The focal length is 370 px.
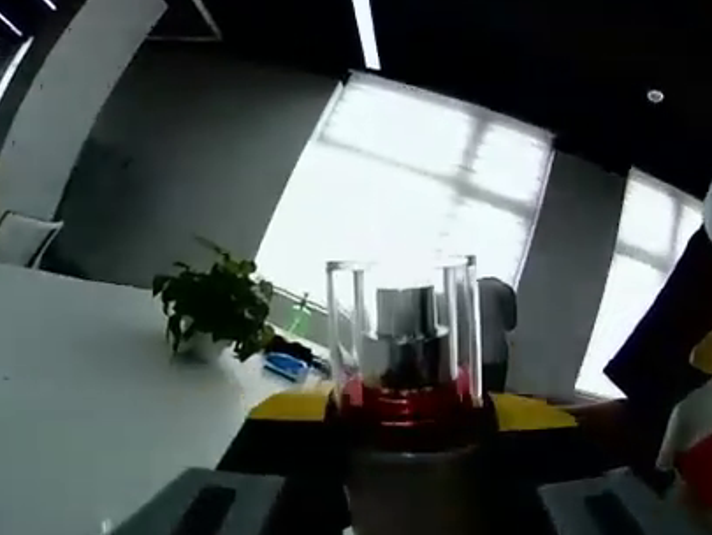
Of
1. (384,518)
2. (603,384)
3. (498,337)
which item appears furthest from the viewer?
(603,384)

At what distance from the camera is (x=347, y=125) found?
9.111ft

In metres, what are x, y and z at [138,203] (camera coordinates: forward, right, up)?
(2.803, -1.925, 0.488)

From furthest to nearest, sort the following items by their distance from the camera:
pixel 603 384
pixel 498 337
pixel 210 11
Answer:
pixel 210 11 → pixel 603 384 → pixel 498 337

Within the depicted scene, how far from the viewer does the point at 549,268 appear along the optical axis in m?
2.336

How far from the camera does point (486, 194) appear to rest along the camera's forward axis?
2534mm

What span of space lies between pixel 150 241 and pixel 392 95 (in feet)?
7.672

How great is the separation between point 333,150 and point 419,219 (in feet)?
2.825

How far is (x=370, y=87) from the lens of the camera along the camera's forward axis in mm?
2799

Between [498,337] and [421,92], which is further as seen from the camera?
[421,92]

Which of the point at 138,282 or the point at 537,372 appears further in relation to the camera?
the point at 138,282

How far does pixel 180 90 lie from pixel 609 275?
13.070 feet

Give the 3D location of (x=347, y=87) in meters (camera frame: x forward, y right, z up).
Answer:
(2.836, -0.109, 1.488)

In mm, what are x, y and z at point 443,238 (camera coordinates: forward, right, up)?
(2544, 614, 201)

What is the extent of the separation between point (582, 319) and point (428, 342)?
8.793ft

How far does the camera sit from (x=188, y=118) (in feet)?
9.410

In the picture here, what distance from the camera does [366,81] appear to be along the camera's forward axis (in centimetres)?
279.0

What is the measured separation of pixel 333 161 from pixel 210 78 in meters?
1.508

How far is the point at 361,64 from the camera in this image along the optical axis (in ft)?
9.005

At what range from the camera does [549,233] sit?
2.371m

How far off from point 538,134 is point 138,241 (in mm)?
3400

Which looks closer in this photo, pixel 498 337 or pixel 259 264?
pixel 498 337

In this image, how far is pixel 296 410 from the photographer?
10.0 centimetres
